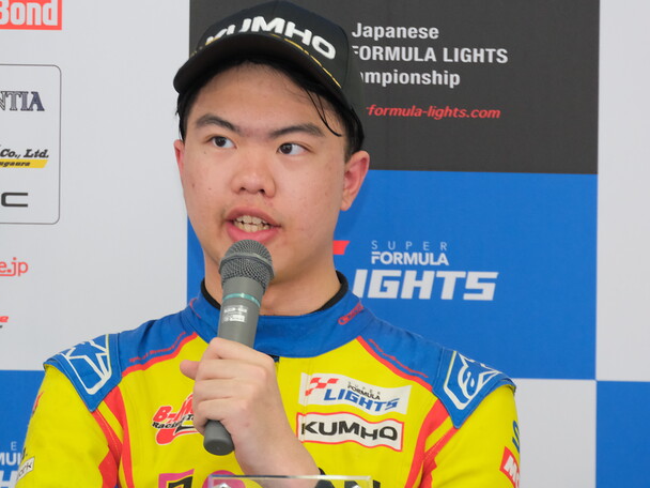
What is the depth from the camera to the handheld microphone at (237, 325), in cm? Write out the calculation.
Edges: (249, 240), (228, 454)
Real size across the line of sight ≈ 20.1 cm
Size in the image = √((249 - 228)² + (454 - 240)²) = 215 px
Focal length ≈ 4090 px
Depth = focal length × real size / size in the image = 4090 × 20.1 / 215 = 382.4 cm
